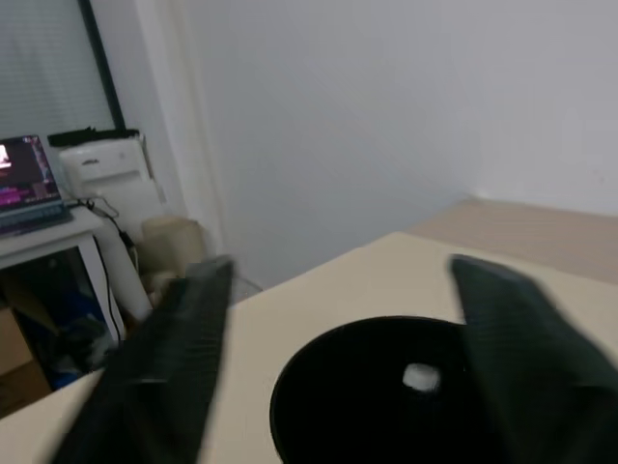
| the spot at pixel (205, 138) to the spot at pixel (107, 296) depth separation | 18.1 cm. |
| the spot at pixel (150, 162) to the spot at pixel (200, 46) depth separation | 33.7 cm. |
| the spot at pixel (5, 211) z-depth | 101.1 cm. |
| the spot at pixel (210, 112) range from camera | 114.5 cm. |
| the spot at pixel (6, 217) depth estimate | 101.1 cm. |
| point-to-point distance the spot at pixel (200, 46)–the spot at pixel (6, 217) | 70.4 cm. |
